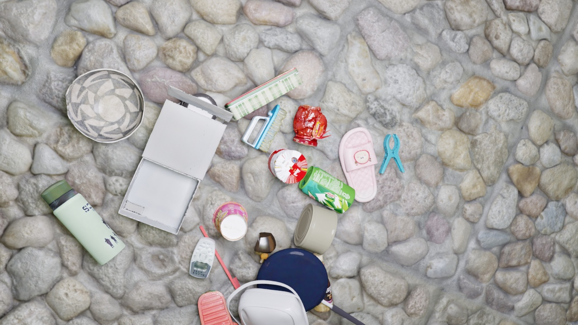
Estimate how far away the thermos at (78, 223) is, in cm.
104.2
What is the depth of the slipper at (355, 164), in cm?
119.8
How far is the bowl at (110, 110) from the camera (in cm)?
102.6
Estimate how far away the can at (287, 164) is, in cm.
111.9
